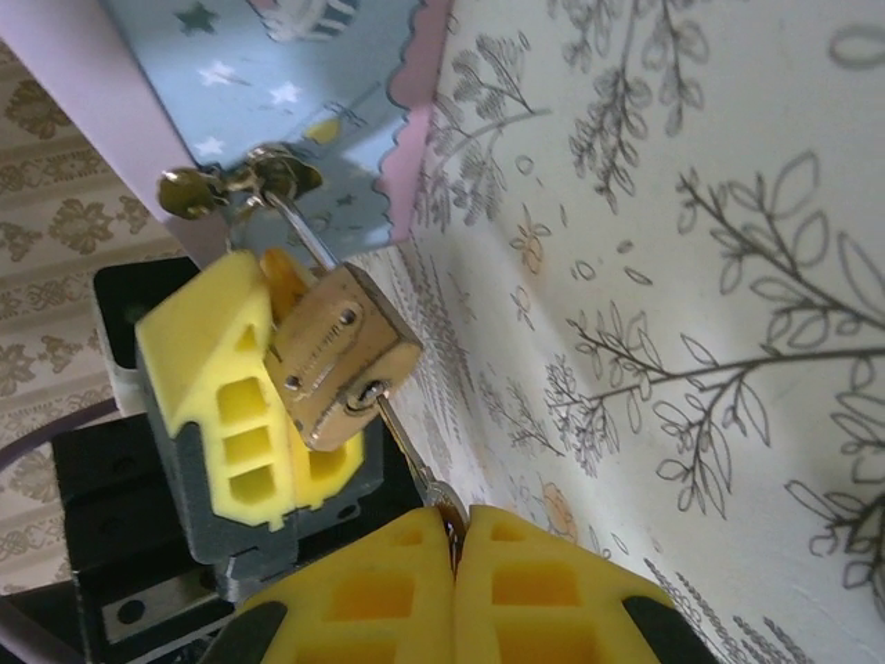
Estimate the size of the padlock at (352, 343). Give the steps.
Real size ~ 3.1 cm
Opposite edges: (287, 409), (391, 304)
Size in the image = sqrt((391 - 287)**2 + (409 - 304)**2) = 148 px
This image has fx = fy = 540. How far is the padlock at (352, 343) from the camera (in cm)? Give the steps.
Depth = focal length * real size / size in the image = 540 * 3.1 / 148 = 11.3 cm
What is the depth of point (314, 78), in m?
0.117
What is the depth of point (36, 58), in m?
0.092
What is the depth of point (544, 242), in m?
0.098
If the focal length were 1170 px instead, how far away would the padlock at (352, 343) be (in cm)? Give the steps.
Depth = focal length * real size / size in the image = 1170 * 3.1 / 148 = 24.5 cm
